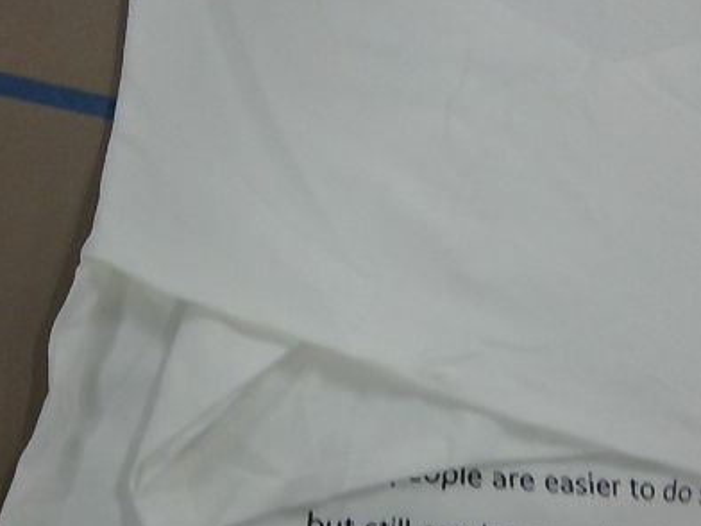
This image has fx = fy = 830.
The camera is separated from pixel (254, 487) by 303 millimetres.
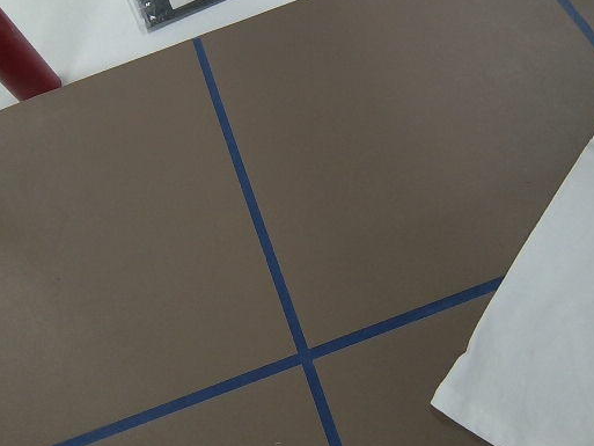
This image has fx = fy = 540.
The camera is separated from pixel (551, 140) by 534 millimetres.
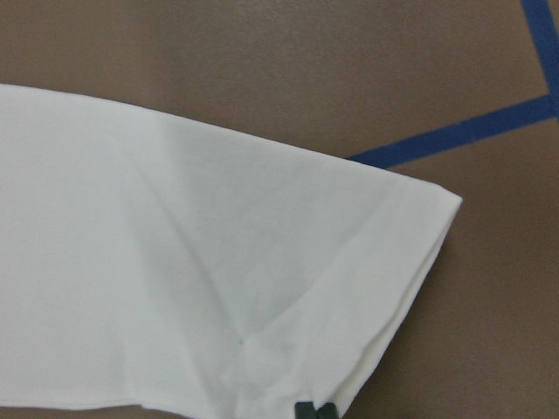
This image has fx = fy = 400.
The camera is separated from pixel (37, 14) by 214 millimetres.
